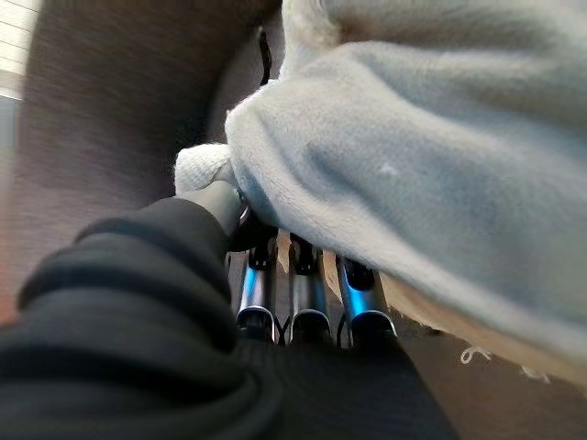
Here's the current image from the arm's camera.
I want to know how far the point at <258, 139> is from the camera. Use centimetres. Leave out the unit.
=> 9.1
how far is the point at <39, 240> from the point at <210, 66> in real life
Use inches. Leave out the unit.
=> 19.1
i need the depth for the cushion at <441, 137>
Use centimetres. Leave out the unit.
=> 7.4
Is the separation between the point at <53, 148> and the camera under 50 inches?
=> yep
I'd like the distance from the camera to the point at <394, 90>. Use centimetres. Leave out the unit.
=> 8.2
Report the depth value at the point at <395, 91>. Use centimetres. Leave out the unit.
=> 8.2
